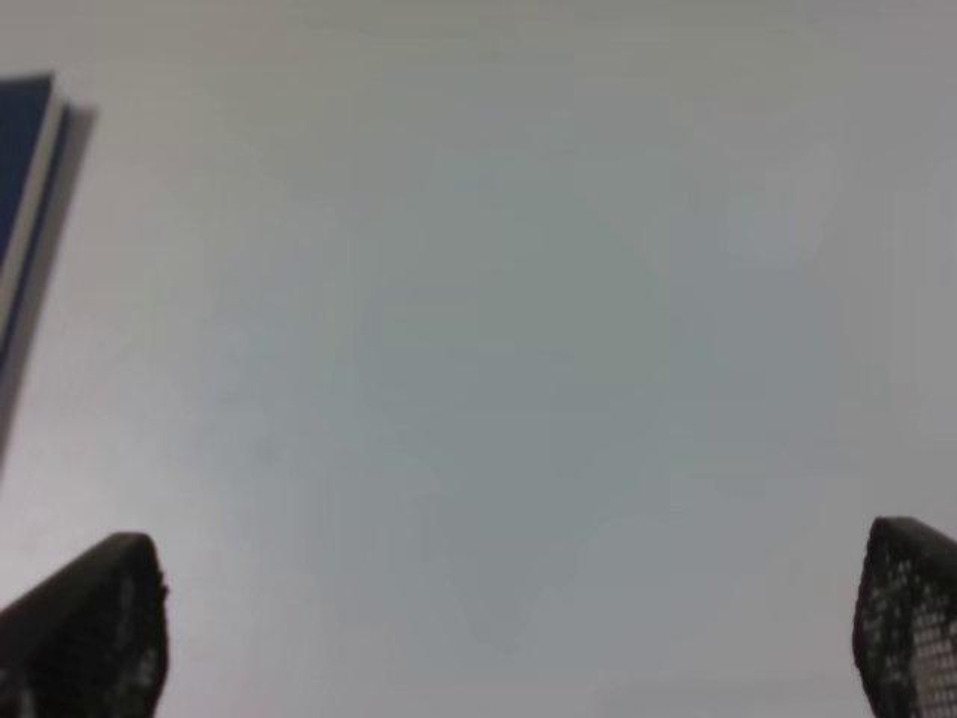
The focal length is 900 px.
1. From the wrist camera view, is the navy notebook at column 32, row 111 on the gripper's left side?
Yes
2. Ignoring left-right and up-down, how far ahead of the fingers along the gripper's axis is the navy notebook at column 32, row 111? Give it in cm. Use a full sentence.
Along where the gripper points, the separation between its tips and the navy notebook at column 32, row 111 is 34.1 cm.
